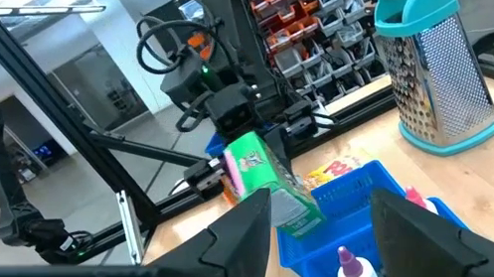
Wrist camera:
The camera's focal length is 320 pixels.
Which lateral side of the fingertips, as seen in the photo, is the green cereal box at pixel [257, 170] on? left
With the green cereal box at pixel [257, 170] as the reference, is the teal handle down or up on screen? up
Which direction, right or left, gets the green cereal box at pixel [257, 170] over to the teal handle? right
Moving 470 millimetres along the pointing direction, do the gripper's fingertips overshoot the teal handle? Yes or no? yes
